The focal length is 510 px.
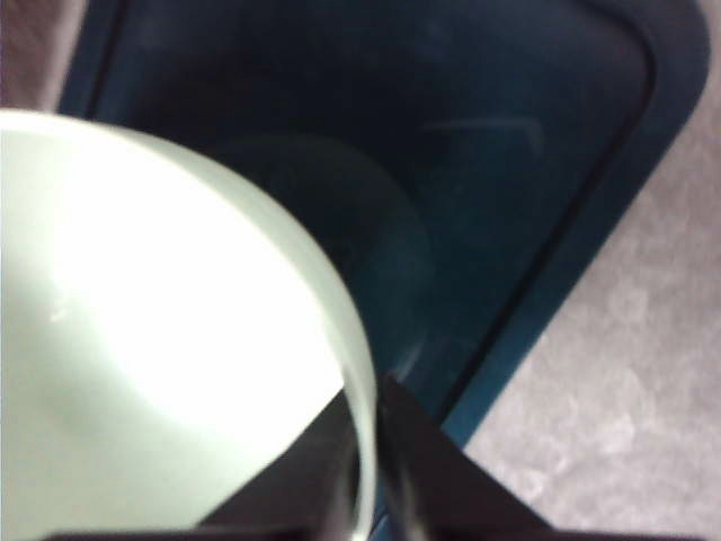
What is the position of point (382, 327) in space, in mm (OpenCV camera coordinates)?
(4, 18, 154)

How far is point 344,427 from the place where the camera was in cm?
9.6

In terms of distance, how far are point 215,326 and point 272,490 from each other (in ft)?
0.270

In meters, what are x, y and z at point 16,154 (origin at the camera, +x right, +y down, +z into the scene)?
(-0.081, -0.026, 0.118)

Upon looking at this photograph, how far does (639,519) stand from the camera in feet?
0.509

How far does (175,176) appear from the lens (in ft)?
0.313

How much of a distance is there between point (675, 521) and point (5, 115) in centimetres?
20.0

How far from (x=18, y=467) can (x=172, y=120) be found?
0.109m

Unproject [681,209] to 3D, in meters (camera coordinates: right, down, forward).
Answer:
(0.081, -0.016, 0.134)

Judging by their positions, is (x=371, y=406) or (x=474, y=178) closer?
(x=371, y=406)

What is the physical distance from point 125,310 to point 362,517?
0.311 ft

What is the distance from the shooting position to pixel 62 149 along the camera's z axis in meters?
0.120

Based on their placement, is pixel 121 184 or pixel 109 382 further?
pixel 109 382

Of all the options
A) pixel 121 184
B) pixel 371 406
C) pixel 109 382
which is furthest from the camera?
pixel 109 382

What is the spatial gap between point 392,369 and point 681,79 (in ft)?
0.351

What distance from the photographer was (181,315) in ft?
0.495

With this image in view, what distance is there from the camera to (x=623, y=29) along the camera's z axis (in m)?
0.123

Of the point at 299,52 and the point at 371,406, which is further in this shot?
the point at 299,52

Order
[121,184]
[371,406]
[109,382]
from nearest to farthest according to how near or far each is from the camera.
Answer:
[371,406], [121,184], [109,382]

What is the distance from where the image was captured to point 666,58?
12.1 centimetres

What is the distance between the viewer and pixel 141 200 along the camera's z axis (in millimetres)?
132

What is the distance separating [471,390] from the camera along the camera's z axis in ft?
0.498

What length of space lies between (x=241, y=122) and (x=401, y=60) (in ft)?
0.162
